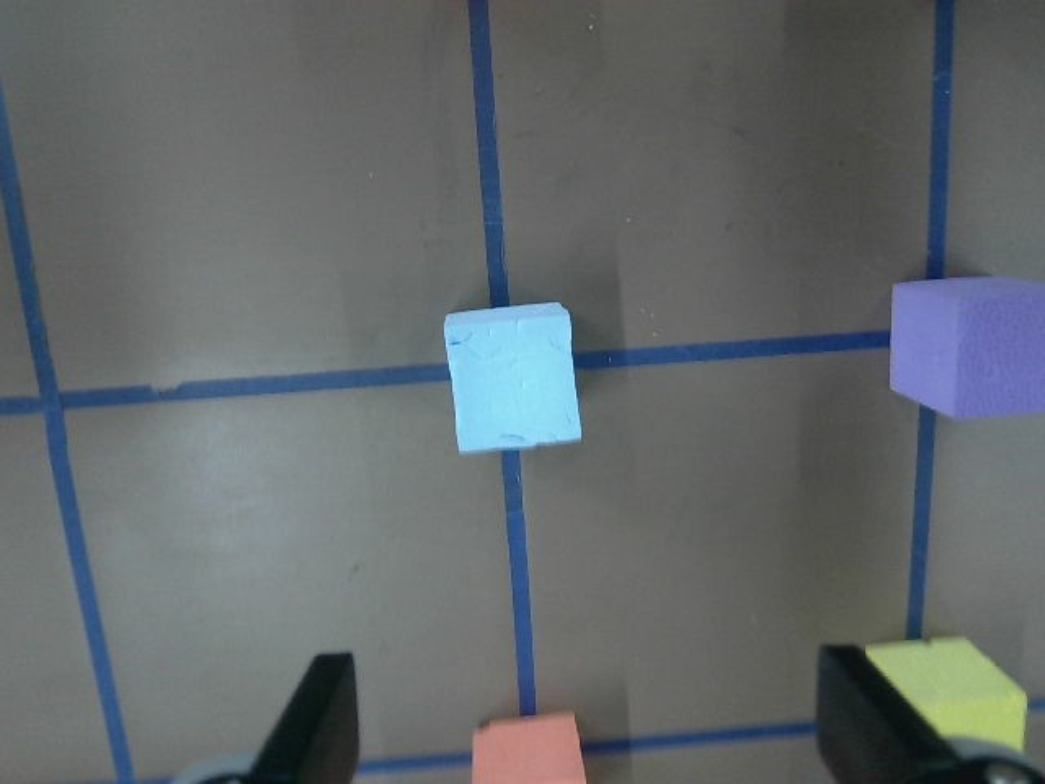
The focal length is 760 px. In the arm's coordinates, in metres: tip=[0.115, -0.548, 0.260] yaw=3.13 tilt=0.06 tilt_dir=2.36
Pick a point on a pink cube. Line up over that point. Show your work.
Pink cube: pixel (534, 750)
Where the gripper would land: (533, 448)
Offset right in the picture: about 0.000 m
Offset up in the picture: about -0.184 m
Picture right, in the arm's axes = (cos(yaw), sin(yaw)) = (cos(3.13), sin(3.13)) = (-1.000, 0.012)
Picture up, in the arm's axes = (-sin(yaw), cos(yaw)) = (-0.012, -1.000)
Move = offset right * picture right + offset up * picture up = 0.000 * (-1.000, 0.012) + (-0.184) * (-0.012, -1.000) = (0.002, 0.184) m
New position = tip + move = (0.115, -0.548) + (0.002, 0.184) = (0.117, -0.364) m
Distance to move = sqrt(0.002^2 + 0.184^2) = 0.184 m
Lined up before moving (within 0.02 m)? 0.184 >= 0.02, so no
